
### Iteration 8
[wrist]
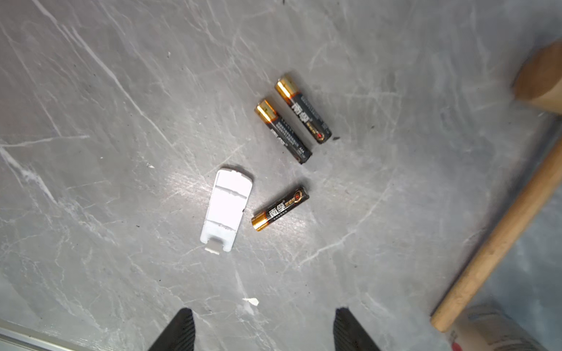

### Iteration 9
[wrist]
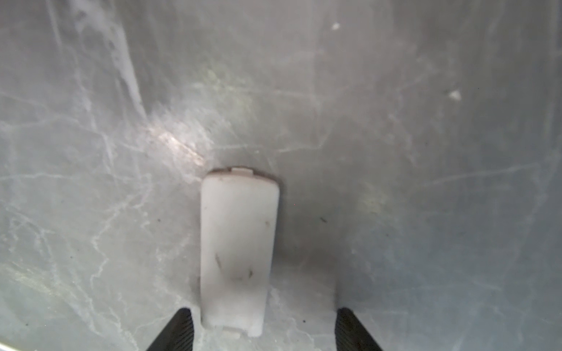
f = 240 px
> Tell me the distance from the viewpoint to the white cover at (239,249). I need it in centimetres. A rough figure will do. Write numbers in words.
Eight centimetres
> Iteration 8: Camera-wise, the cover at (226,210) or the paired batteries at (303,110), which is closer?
The paired batteries
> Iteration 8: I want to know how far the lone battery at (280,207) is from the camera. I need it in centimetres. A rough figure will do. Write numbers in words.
Sixteen centimetres
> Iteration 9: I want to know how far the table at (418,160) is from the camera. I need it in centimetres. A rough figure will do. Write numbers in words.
Seven centimetres
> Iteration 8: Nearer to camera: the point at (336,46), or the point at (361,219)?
The point at (336,46)
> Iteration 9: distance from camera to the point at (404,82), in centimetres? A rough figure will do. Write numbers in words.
Seven centimetres
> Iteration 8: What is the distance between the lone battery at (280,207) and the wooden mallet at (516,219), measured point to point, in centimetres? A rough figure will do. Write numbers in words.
Fourteen centimetres
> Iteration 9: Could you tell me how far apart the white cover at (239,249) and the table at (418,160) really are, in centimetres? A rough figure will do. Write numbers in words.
Six centimetres
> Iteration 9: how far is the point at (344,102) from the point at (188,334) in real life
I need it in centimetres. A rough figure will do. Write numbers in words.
Nine centimetres
